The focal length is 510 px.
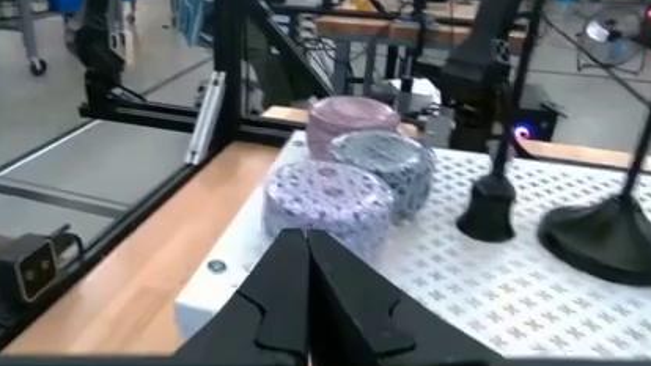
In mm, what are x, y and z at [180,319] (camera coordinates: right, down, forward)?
(-66, 61, 224)

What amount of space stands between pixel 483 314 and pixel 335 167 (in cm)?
9.7

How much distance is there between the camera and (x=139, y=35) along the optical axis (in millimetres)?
4924

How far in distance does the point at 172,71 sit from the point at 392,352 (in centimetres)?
417.3

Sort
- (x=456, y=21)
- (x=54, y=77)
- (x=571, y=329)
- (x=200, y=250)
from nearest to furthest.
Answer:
1. (x=571, y=329)
2. (x=200, y=250)
3. (x=456, y=21)
4. (x=54, y=77)

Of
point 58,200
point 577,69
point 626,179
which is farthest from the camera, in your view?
point 577,69

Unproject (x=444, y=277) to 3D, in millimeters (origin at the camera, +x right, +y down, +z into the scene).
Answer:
(57, 46, 260)

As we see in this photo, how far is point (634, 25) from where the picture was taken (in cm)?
506.8

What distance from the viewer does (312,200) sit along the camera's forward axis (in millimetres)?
233

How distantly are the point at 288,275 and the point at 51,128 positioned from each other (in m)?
3.263

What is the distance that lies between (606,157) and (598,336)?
686mm

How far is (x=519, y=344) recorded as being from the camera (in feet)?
0.727

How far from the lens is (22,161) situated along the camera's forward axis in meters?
2.471

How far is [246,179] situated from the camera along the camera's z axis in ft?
2.219

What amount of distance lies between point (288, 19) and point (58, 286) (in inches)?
70.49

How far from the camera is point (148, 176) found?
95.25 inches

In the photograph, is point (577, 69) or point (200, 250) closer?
point (200, 250)

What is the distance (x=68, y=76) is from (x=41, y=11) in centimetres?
77.4

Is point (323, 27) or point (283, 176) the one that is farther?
point (323, 27)

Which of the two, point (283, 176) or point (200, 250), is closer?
point (283, 176)

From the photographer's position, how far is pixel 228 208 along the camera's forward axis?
0.607 meters

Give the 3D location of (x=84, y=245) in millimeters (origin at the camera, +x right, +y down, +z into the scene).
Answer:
(-250, 65, 502)

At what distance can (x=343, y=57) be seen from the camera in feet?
6.708
